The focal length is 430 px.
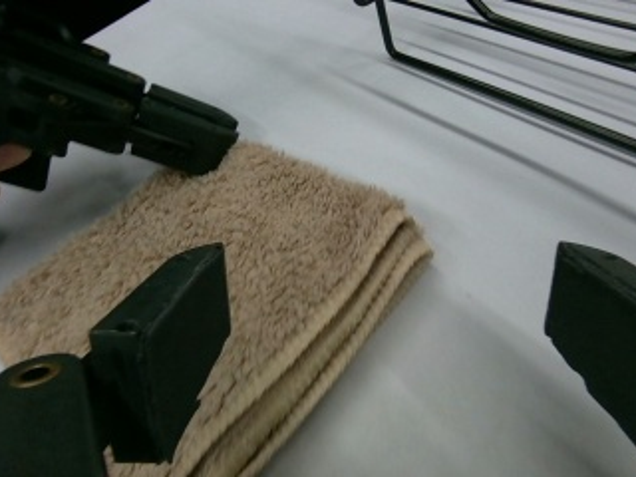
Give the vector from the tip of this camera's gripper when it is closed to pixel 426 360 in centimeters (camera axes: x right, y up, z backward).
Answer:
(1.6, -3.1, -1.9)

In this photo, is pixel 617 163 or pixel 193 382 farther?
pixel 617 163

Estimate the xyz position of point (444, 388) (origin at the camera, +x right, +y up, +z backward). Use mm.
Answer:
(37, -44, -124)

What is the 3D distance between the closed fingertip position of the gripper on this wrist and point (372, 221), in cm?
3.5

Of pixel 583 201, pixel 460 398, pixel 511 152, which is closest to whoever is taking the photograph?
pixel 460 398

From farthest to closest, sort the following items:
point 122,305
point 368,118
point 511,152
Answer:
point 368,118 > point 511,152 > point 122,305

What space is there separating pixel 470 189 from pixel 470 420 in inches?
3.31

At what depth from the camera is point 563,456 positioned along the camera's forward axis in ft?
0.35

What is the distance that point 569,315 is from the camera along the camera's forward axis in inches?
3.27

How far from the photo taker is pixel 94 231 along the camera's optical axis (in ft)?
0.62

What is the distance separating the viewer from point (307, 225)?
15.5 centimetres

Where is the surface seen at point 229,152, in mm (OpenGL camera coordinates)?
(-39, 39, -196)

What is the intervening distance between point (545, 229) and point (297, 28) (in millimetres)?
203

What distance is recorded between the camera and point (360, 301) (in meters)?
0.13

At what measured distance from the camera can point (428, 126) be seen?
18.8 cm

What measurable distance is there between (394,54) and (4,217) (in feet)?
0.74

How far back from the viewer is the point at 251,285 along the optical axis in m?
0.15

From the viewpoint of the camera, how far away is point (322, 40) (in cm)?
25.4

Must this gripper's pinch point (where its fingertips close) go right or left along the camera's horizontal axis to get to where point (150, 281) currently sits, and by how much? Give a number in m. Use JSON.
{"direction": "left", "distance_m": 0.048}

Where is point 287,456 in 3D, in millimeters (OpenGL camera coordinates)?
(-9, -64, -128)

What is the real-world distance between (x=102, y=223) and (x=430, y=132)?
0.15 meters

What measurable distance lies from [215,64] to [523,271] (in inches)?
8.85

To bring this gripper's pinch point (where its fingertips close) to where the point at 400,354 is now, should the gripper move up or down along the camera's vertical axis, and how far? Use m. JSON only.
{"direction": "down", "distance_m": 0.030}

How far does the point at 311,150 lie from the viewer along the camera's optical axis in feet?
0.66

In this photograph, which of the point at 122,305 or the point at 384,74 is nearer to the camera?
the point at 122,305

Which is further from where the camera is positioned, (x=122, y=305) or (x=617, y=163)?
(x=617, y=163)

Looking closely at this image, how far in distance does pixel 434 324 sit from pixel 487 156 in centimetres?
7.5
